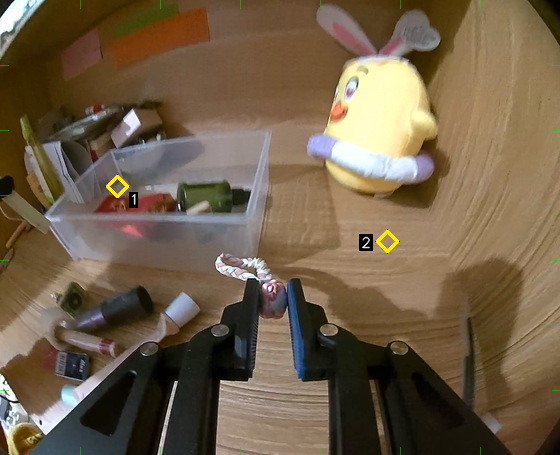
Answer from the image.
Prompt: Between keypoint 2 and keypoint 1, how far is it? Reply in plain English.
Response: Just about 38.9 cm.

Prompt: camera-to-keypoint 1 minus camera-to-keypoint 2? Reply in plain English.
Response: About 7.0 cm further away.

